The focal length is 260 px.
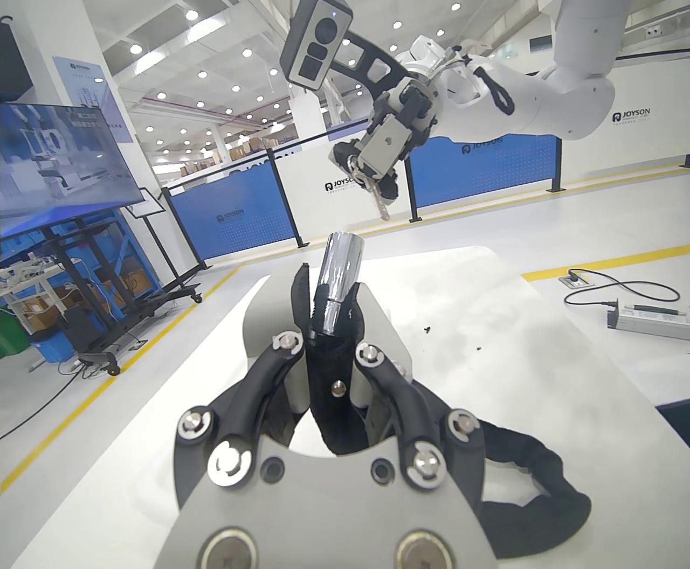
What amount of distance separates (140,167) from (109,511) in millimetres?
3819

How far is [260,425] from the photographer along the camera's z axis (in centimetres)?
6.9

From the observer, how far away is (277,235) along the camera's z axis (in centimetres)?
337.2

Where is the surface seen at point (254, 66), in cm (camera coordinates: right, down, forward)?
(-137.9, -407.9, 452.7)

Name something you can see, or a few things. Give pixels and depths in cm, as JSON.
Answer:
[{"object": "chrome cylinder", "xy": [342, 270], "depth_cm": 12.7}]

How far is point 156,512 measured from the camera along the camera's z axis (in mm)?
224

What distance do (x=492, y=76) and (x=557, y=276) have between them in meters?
1.572

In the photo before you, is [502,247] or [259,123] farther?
[259,123]

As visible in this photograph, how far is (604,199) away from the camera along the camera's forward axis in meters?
2.011

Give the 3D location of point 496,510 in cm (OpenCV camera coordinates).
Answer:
(11.8, 15.6, 16.9)

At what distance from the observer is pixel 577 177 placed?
2575mm

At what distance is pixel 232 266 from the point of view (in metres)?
3.442

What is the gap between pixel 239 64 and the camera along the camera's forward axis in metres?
4.372

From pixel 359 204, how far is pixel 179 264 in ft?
8.165

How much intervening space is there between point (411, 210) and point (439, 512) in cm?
301.7

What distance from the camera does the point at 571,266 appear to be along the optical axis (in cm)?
138.9

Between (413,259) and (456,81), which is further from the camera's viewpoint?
(413,259)

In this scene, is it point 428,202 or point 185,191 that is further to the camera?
point 185,191
